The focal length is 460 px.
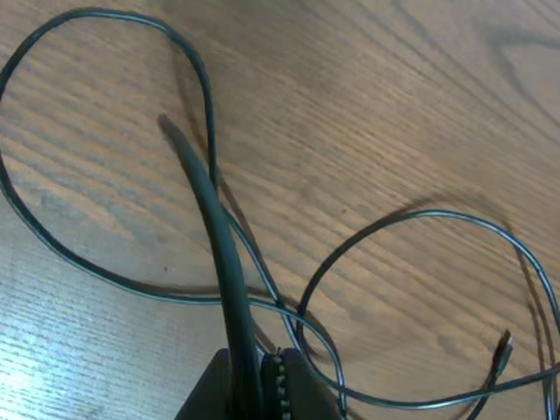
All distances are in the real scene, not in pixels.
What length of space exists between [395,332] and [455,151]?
148mm

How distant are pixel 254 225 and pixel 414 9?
0.675ft

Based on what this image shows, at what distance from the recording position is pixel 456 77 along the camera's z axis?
363 millimetres

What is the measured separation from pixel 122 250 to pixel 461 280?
0.843ft

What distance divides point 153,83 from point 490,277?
29.7 cm

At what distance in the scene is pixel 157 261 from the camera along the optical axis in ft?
0.944

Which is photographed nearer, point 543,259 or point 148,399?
point 148,399

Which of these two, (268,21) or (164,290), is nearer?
(164,290)

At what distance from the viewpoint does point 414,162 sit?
35.1 centimetres

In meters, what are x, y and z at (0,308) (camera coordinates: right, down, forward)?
(-0.164, 0.058, 0.258)

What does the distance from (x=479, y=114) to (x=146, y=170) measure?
262mm

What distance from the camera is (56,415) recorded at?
0.880 ft

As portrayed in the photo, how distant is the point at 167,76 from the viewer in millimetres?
289

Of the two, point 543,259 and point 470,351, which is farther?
point 543,259

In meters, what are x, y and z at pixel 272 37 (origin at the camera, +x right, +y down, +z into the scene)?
(-0.005, -0.118, 0.313)

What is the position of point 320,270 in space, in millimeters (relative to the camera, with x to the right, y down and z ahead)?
(28, 43, 324)

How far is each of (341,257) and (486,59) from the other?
0.659 ft

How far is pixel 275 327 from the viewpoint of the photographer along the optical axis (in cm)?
31.4

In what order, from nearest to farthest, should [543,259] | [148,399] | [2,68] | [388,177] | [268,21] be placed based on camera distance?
[2,68] → [148,399] → [268,21] → [388,177] → [543,259]

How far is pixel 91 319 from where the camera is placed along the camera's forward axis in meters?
0.275

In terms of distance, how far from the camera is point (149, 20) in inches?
11.19

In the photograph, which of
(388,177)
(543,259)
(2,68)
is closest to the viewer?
(2,68)

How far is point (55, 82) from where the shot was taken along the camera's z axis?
268 mm
